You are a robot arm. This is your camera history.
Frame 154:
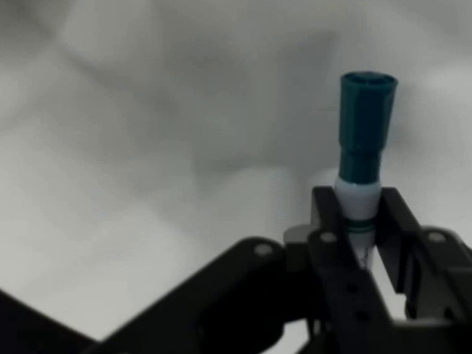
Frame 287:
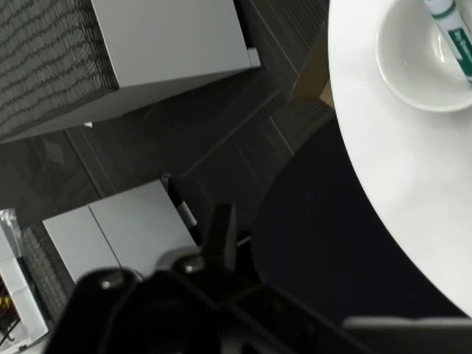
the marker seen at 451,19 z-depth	300 millimetres
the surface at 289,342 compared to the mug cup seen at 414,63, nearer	The surface at 289,342
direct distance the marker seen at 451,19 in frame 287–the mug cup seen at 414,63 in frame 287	49 millimetres
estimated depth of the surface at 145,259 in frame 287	1475 millimetres
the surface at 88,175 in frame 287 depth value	2105 millimetres
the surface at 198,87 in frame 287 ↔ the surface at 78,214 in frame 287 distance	547 millimetres
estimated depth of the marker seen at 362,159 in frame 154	149 millimetres
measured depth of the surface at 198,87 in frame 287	1519 millimetres
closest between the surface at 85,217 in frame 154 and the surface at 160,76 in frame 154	The surface at 160,76 in frame 154
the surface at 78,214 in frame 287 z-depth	1417 millimetres
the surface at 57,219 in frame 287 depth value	1369 millimetres
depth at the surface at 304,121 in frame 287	1294 millimetres
